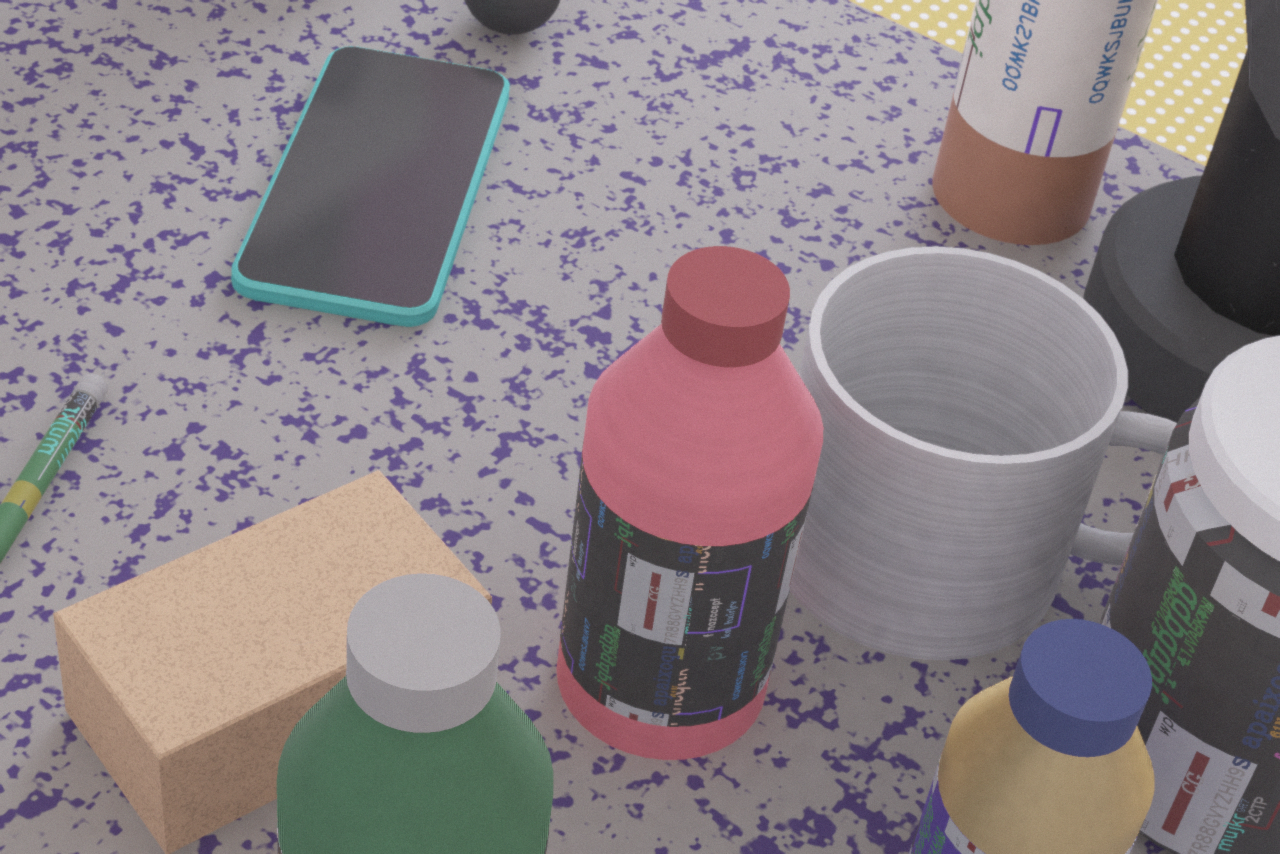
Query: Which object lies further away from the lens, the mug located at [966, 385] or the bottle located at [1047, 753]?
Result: The mug.
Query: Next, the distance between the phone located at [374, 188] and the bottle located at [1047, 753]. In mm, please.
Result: Roughly 360 millimetres.
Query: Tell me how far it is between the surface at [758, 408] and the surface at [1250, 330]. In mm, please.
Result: Roughly 250 millimetres.
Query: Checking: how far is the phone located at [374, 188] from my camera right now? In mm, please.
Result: Roughly 758 millimetres.
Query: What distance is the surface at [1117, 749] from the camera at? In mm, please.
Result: Roughly 492 millimetres.
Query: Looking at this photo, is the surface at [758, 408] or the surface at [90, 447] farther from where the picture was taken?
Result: The surface at [90, 447].
